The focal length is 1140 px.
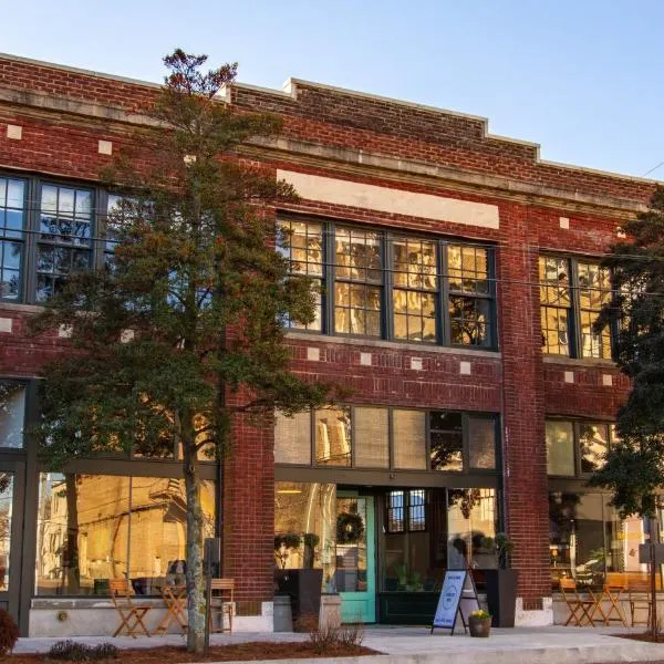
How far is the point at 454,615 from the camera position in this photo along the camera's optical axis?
1870 cm

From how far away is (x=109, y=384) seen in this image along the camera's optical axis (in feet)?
49.3

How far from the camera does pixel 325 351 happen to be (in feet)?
67.1

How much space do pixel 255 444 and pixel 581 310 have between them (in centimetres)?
783

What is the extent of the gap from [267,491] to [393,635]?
3.17 meters

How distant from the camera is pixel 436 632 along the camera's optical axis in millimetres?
19312

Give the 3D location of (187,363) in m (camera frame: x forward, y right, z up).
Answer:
(14.98, -1.89, -0.41)

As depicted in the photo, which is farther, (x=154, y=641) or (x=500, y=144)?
(x=500, y=144)

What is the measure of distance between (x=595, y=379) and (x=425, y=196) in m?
5.10

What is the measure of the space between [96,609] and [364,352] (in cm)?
653

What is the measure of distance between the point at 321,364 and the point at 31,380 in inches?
201

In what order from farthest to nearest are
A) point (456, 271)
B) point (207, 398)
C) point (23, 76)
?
point (456, 271) → point (23, 76) → point (207, 398)

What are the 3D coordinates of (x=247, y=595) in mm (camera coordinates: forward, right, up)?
(18859, -1395, -4349)

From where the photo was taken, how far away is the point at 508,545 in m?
20.8

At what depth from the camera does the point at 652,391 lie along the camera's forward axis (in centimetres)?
1997

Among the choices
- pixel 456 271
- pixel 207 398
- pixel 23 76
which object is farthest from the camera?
pixel 456 271

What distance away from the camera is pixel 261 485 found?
19.4 meters

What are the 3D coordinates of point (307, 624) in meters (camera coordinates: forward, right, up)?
(18.39, -0.40, -4.70)

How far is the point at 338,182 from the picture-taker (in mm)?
21141

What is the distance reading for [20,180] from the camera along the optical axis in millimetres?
18562

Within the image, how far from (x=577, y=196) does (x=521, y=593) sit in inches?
317

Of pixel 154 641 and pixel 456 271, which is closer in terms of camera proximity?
pixel 154 641

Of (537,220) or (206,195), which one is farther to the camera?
(537,220)
